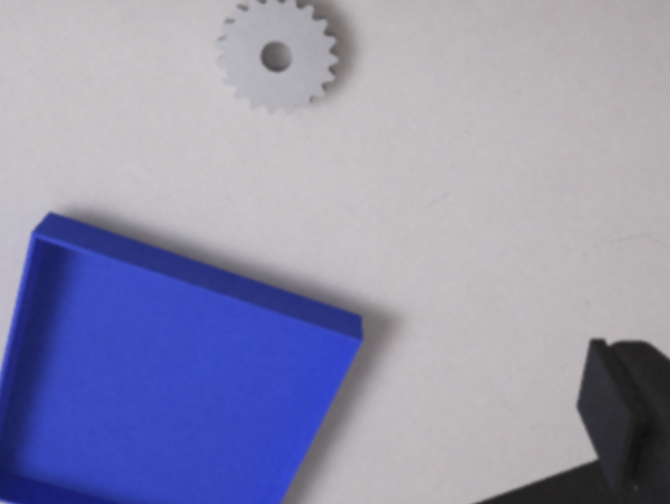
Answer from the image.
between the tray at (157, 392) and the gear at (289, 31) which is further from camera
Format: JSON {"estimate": "tray"}
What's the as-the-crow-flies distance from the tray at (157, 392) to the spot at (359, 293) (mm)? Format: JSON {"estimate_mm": 129}
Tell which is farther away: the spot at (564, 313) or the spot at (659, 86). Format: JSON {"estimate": "spot at (564, 313)"}
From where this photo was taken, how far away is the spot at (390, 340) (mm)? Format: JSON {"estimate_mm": 368}
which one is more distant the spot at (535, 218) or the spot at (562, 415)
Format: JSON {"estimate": "spot at (562, 415)"}
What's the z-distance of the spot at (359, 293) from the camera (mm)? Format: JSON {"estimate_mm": 353}
